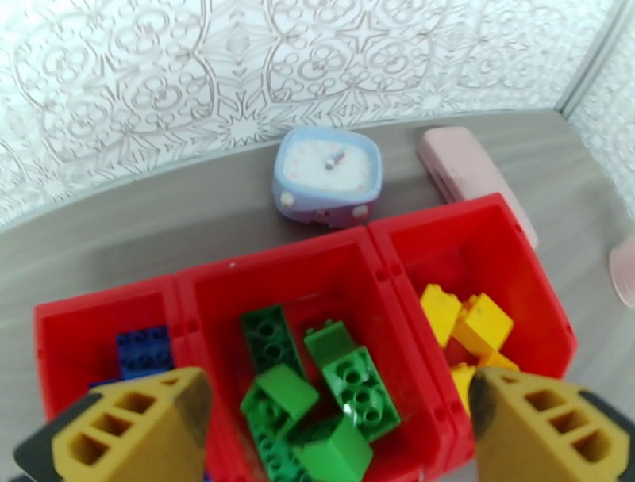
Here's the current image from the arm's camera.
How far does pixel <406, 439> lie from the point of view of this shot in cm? The depth of pixel <406, 439> is 19.1cm.
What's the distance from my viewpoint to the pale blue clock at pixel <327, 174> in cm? The pale blue clock at pixel <327, 174> appears at a camera distance of 27.9cm.
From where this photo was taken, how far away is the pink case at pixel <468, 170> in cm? Judging by eye, the pink case at pixel <468, 170> is 31.3cm from the camera.
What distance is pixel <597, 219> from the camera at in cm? The distance from the camera to pixel <597, 219> comes out to 36.0cm.
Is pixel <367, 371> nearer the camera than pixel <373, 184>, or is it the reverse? Comparing how far pixel <367, 371> and pixel <373, 184> are from the camera, the nearer is pixel <367, 371>.
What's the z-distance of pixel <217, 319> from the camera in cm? From where the picture was taken, pixel <217, 319> is about 21.7cm away.
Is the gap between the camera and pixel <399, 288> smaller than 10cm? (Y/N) N
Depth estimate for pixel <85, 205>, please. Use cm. The photo places pixel <85, 205> at a depth of 26.8cm.
